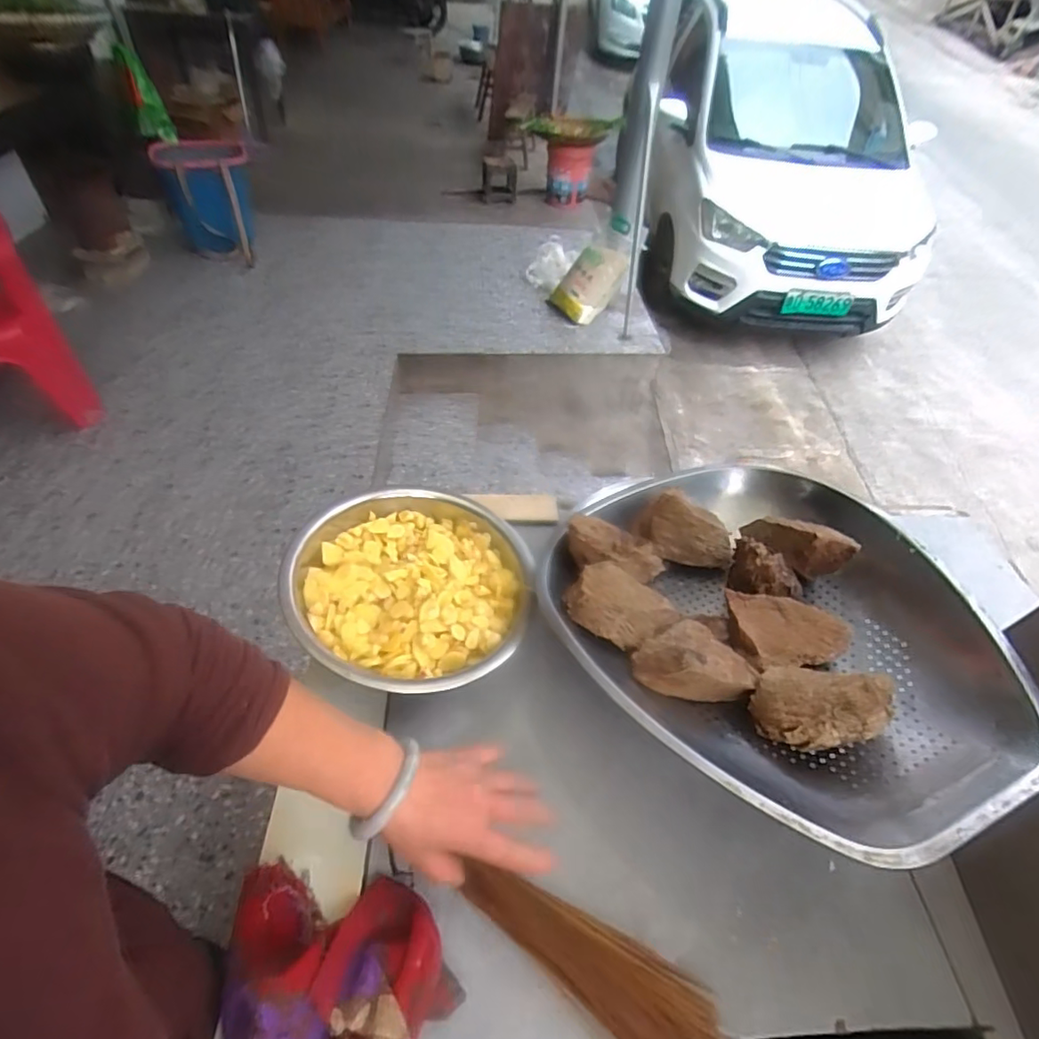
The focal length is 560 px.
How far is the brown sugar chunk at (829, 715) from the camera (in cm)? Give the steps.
Opposite edges: (748, 705), (893, 715)
True span ≈ 12.9 cm
Span in the image = √((893 - 748)² + (715 - 705)²) = 145 px
Depth = focal length · true span / span in the image = 560 · 12.9 / 145 = 49.8 cm
